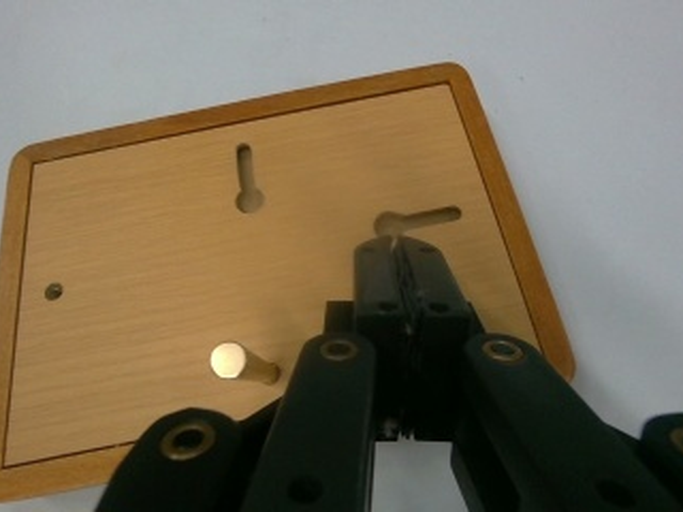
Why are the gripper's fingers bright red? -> The gripper's fingers aren't bright red; they are black.
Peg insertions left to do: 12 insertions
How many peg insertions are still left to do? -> There are 12 insertions left to do.
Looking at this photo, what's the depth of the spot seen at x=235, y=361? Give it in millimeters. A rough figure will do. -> 96
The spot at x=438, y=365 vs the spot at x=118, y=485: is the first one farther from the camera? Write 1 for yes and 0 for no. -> 1
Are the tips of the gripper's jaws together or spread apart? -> Together, nearly closed
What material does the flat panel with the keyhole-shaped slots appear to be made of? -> It appears to be made of wood or a wood-like material.
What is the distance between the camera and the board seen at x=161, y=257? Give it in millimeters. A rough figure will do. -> 152
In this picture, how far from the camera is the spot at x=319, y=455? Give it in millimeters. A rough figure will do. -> 53
